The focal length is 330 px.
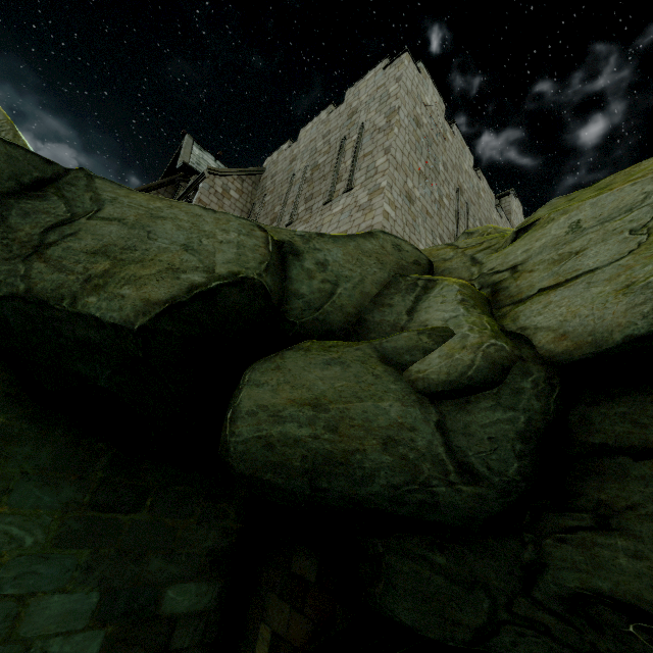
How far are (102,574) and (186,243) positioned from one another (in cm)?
472

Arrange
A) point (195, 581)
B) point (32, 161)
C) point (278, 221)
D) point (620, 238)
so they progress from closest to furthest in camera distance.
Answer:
point (620, 238)
point (32, 161)
point (195, 581)
point (278, 221)

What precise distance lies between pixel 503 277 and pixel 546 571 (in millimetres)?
3314

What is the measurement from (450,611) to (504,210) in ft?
77.8

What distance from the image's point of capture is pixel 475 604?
3.27 meters

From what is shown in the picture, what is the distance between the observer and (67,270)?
333 cm

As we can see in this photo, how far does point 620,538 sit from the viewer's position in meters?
2.91

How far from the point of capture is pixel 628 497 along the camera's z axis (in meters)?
2.97

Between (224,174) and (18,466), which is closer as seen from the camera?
(18,466)

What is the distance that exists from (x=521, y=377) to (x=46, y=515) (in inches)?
236

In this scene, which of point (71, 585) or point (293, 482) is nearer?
point (293, 482)

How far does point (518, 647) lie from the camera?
10.2 feet

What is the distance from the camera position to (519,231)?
4613 millimetres

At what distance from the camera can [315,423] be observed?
3324 millimetres

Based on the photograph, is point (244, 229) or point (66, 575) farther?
point (66, 575)

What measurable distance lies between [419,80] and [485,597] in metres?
16.3

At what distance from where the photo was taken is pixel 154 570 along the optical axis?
16.3 feet

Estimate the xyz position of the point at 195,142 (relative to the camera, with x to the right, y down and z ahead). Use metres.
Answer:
(-9.64, -13.54, 24.00)

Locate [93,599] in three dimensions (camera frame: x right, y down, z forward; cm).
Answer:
(-316, 370, 443)

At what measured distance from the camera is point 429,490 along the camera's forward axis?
125 inches

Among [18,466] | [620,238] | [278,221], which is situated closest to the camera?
[620,238]

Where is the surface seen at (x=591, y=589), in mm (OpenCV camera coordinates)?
(2403, 2384, 2963)

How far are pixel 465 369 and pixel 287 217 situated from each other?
39.8 ft
